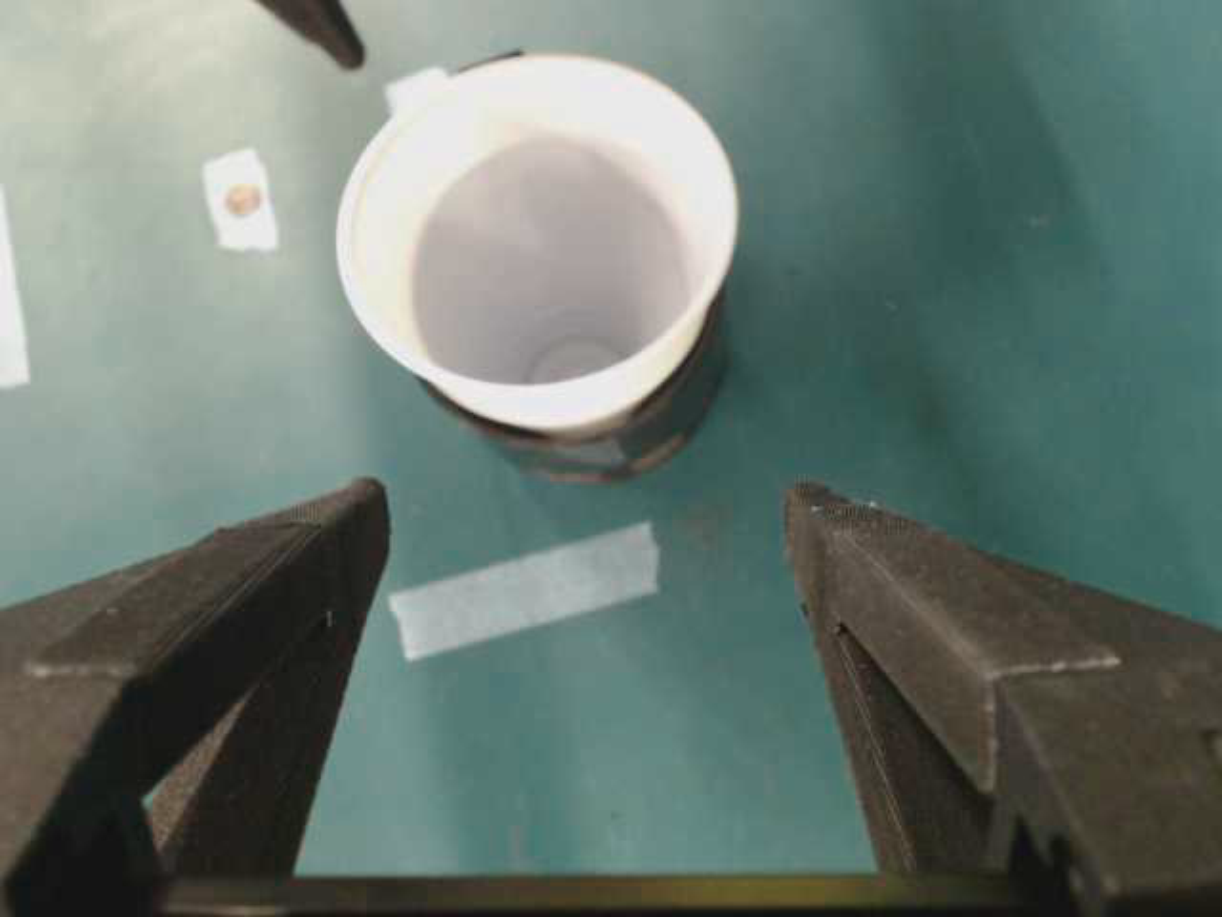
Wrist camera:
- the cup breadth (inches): 3.0
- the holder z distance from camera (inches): 10.4
